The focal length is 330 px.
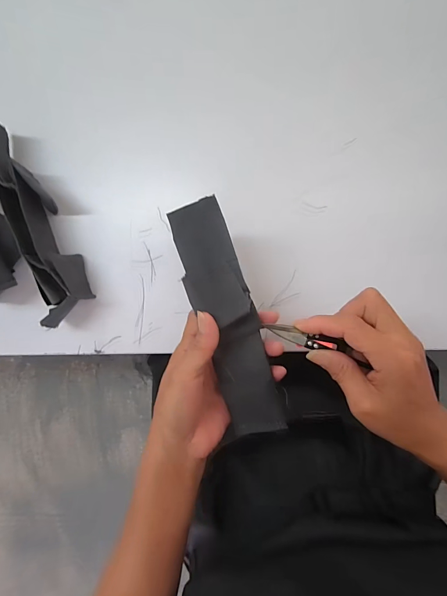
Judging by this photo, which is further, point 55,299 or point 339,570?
point 55,299

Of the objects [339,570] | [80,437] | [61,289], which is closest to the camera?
[339,570]

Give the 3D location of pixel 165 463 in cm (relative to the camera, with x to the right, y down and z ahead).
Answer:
(-4.3, 12.6, 24.2)

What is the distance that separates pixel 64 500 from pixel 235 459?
4.622 feet

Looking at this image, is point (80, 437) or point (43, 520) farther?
point (43, 520)

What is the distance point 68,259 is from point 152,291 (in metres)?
0.089

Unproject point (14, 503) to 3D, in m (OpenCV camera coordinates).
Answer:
(-0.904, 0.891, 1.383)

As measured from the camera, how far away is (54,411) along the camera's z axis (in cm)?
127.0

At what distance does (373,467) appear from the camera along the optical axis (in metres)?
0.317

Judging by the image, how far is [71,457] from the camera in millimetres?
1279

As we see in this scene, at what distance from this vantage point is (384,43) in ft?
1.186

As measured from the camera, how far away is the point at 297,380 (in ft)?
1.111

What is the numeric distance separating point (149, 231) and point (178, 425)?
20.7 centimetres

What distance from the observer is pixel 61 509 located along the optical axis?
1368mm

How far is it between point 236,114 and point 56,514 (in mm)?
1688

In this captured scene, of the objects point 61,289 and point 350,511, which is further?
point 61,289

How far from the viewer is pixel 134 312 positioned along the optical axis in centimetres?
36.4

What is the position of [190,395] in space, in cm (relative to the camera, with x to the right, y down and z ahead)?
(-2.4, 7.3, 24.1)

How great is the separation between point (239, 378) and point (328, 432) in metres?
0.136

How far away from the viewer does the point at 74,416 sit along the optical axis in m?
1.250

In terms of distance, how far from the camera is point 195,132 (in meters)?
0.374

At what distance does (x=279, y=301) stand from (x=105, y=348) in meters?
0.200

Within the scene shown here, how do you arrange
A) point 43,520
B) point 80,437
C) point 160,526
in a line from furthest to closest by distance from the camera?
1. point 43,520
2. point 80,437
3. point 160,526
